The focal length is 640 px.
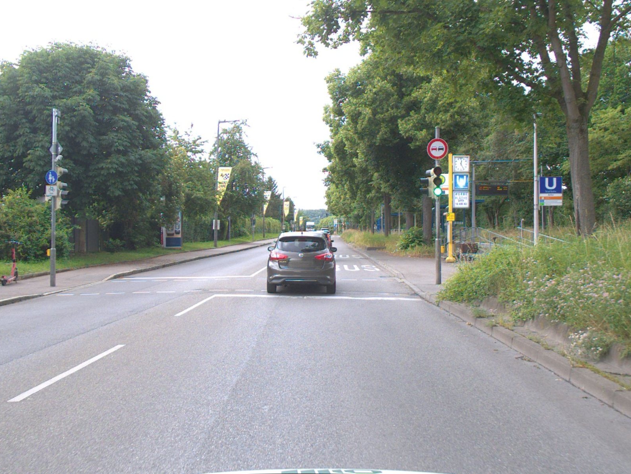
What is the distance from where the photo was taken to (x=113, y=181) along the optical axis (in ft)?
94.3

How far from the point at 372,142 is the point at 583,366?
26547 mm

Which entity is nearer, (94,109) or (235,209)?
(94,109)

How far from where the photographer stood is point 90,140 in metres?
27.8

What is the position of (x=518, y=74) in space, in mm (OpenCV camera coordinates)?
(4023, -3069, 12737)

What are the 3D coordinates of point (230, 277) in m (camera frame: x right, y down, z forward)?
(-2.85, 1.31, 21.36)

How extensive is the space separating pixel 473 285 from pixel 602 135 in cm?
4021

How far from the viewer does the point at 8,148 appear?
27.9m

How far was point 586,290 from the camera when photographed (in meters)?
7.82

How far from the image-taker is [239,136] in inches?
2988

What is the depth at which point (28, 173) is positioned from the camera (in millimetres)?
28919

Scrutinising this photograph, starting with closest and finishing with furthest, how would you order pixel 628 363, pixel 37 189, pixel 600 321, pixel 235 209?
pixel 628 363 → pixel 600 321 → pixel 37 189 → pixel 235 209

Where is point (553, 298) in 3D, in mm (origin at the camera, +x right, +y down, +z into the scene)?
(3163, 778, 8576)

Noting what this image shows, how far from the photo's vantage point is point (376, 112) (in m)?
33.0

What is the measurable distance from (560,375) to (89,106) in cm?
2657

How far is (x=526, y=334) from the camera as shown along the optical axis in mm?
8858

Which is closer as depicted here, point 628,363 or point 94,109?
point 628,363

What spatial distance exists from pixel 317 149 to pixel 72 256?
78.3 feet

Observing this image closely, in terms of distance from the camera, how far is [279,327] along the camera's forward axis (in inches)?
421

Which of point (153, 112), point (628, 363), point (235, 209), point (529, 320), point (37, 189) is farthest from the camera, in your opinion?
point (235, 209)

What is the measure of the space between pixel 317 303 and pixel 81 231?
21159 millimetres

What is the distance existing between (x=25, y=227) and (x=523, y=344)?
2162cm

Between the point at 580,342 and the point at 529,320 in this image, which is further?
the point at 529,320
